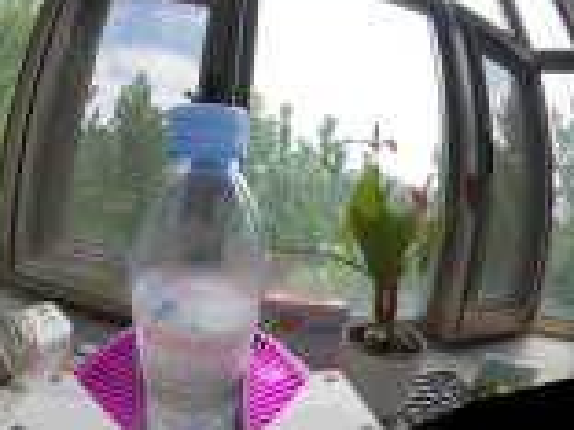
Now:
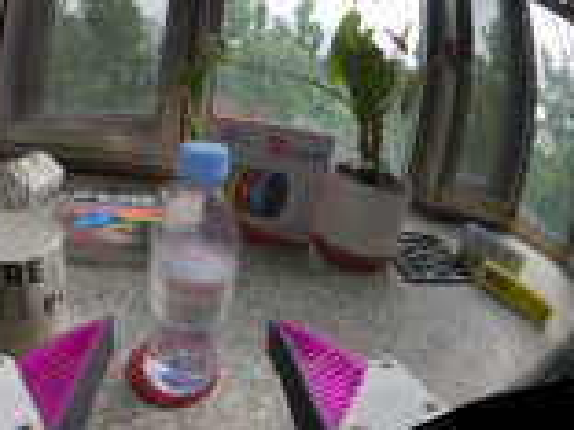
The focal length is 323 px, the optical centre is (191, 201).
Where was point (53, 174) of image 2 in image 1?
[61, 329]
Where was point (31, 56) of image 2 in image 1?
[50, 191]
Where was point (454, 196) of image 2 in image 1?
[473, 323]
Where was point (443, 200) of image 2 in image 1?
[461, 330]
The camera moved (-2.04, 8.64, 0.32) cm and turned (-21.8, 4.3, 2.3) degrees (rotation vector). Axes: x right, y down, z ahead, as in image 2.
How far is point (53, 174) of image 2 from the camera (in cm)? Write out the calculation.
In image 1: (61, 329)
Lens distortion: too large to triangulate
Estimated depth ≈ 54.6 cm
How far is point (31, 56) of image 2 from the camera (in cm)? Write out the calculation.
In image 1: (50, 191)
Lens distortion: too large to triangulate
Estimated depth ≈ 77.1 cm
